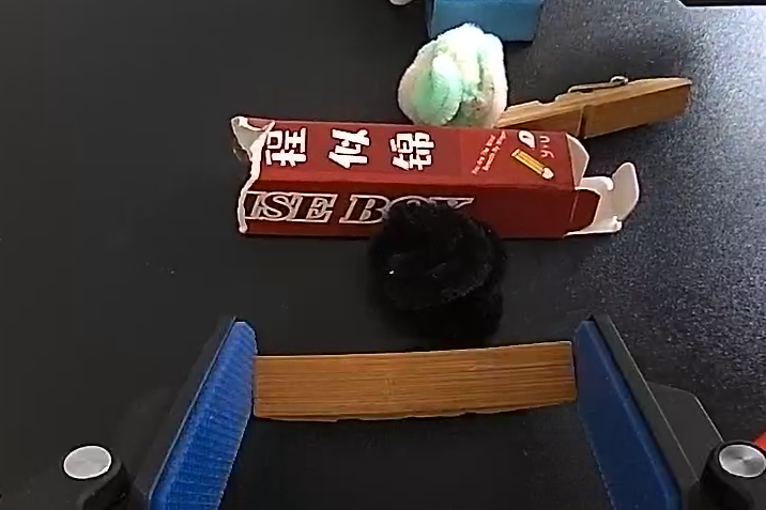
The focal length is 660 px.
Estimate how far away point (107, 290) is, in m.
0.138
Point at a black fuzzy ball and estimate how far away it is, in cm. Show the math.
Pixel: (440, 260)
Endpoints: (371, 267), (502, 278)
Size in pixels = √((502 − 371)² + (278 − 267)²) = 131 px
Real size ≈ 2.7 cm
Depth = focal length × real size / size in pixels = 660 × 2.7 / 131 = 13.6 cm
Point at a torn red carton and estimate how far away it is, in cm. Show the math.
Pixel: (315, 178)
Endpoints: (248, 175), (637, 189)
Size in pixels = √((637 − 248)² + (189 − 175)²) = 389 px
Real size ≈ 9.1 cm
Depth = focal length × real size / size in pixels = 660 × 9.1 / 389 = 15.4 cm
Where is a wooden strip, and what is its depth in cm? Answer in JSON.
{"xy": [511, 375], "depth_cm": 12.5}
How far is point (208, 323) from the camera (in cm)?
13.7
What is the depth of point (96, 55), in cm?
17.1
